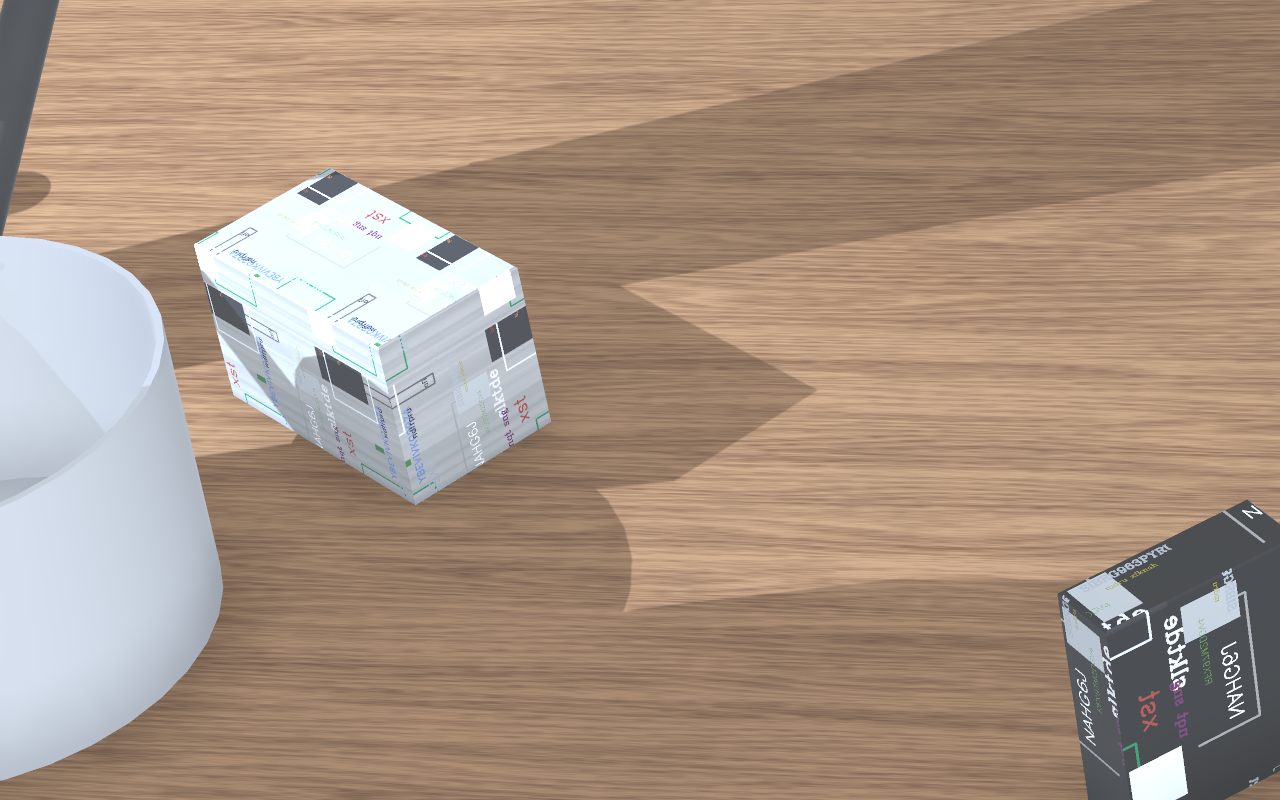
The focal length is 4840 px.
Operator: I'd like to know which is nearer the camera: the spot at column 1135, row 22 or the spot at column 646, row 783. Return JSON.
Robot: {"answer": "spot at column 646, row 783"}
Operator: Estimate the camera's range to the spot at column 1064, row 57. [metres] Return JSON.
Robot: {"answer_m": 2.06}
Operator: Where along the depth axis is the spot at column 112, row 662, counting from the camera, in metres? Return JSON.
Robot: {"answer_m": 1.77}
Operator: How far away does the box at pixel column 374, row 334 sit from the point where this was shot, in metres? Return JSON.
Robot: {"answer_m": 1.84}
Operator: Work out how far the box at pixel column 374, row 334 is from the spot at column 112, row 662. [metres] Return JSON.
Robot: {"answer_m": 0.17}
Operator: Using depth, how far is the spot at column 1135, row 22 from the spot at column 1064, row 57, in metres? Return JSON.
Robot: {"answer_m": 0.04}
Operator: Please report the distance between the lens and the spot at column 74, row 370. [metres] Return JSON.
Robot: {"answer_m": 1.89}
